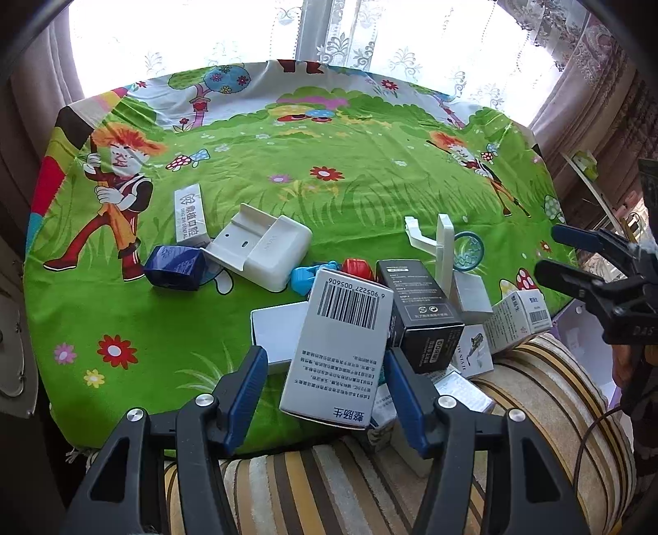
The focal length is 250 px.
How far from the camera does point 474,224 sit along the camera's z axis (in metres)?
0.298

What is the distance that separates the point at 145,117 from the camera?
0.901ft

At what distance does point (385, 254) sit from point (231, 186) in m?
0.185

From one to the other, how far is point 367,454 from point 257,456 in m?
0.081

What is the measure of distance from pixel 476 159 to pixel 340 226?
16.12 inches

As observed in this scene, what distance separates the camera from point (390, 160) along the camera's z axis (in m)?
0.334

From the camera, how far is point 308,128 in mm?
352

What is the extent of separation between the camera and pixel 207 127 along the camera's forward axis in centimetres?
32.9

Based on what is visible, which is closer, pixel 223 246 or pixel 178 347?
pixel 178 347

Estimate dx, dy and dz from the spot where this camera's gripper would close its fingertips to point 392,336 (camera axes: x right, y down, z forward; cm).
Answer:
(4.0, -0.4, 1.2)

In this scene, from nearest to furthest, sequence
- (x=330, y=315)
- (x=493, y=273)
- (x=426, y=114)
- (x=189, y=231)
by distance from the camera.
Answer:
1. (x=330, y=315)
2. (x=189, y=231)
3. (x=493, y=273)
4. (x=426, y=114)

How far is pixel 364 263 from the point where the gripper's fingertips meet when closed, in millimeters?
85

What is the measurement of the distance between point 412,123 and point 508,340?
0.484 meters

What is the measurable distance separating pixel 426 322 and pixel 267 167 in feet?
0.843

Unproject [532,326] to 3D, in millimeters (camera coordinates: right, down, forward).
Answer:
(161, 32, 146)

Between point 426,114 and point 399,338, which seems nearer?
point 399,338

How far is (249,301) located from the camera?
195 mm

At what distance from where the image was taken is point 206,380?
6.40 inches

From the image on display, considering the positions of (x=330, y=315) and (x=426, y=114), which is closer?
(x=330, y=315)

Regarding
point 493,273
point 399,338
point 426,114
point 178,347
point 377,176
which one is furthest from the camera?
point 426,114

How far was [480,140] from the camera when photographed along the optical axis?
17.54 inches

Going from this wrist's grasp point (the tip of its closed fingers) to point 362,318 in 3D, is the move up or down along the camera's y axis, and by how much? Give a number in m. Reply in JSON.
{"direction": "up", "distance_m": 0.020}

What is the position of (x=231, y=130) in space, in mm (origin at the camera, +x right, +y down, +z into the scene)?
(-147, -242, 326)

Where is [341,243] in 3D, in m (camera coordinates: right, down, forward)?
(0.016, -0.039, 0.239)

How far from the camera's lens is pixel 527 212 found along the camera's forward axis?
0.367m

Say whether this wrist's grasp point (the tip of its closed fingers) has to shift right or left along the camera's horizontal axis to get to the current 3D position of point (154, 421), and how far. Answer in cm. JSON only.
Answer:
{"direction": "left", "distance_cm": 6.0}

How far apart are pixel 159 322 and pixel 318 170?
0.244 m
